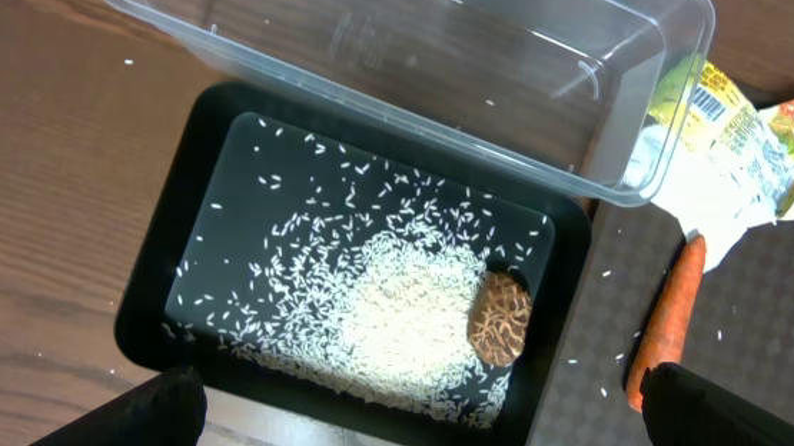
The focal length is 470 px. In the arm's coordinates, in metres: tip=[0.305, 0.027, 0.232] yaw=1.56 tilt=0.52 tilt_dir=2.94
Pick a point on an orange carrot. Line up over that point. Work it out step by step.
Orange carrot: at (668, 325)
Spot straight below the gripper: (389, 288)
Gap right in the picture ≈ 0.200 m
Gap up in the picture ≈ -0.026 m
Picture right, in the arm's axes = (cos(yaw), sin(yaw)) = (cos(1.56), sin(1.56)) = (0.011, 1.000)
Picture up, in the arm's axes = (-sin(yaw), cos(yaw)) = (-1.000, 0.011)
Move = gap right × picture right + gap up × picture up = 0.200 × (0.011, 1.000) + (-0.026) × (-1.000, 0.011) = (0.028, 0.200) m
Goal = tip + move = (0.305, 0.027) + (0.028, 0.200) = (0.333, 0.227) m
Distance to move = √(0.028² + 0.200²) = 0.202 m
Lined up before the move (within 0.02 m)? 0.202 ≥ 0.02, so no
